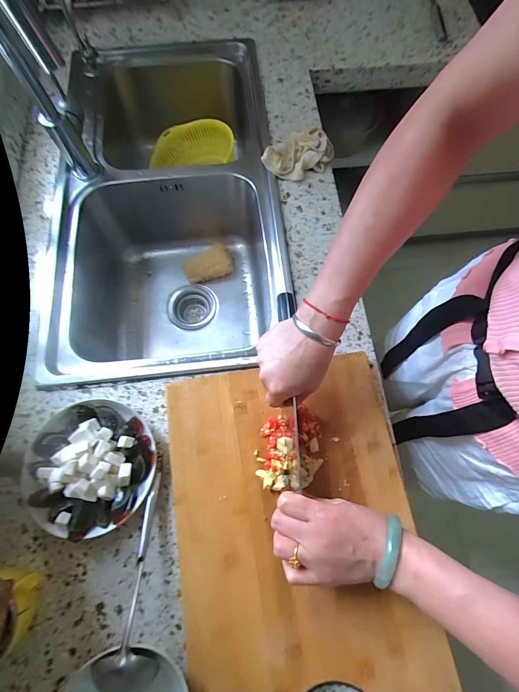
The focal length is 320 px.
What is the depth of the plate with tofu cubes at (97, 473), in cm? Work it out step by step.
Opposite edges: (88, 400), (88, 538)
True size ≈ 18.0 cm
Size in the image = 538 − 400 = 138 px
Distance from the camera = focal length × true size / size in the image = 320 × 18.0 / 138 = 41.7 cm
